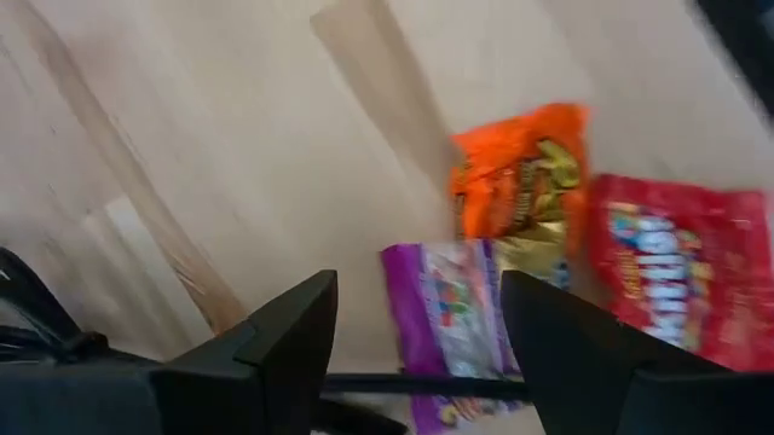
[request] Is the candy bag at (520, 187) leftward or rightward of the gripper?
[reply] right
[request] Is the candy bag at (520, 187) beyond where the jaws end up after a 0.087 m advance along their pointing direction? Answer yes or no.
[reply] no
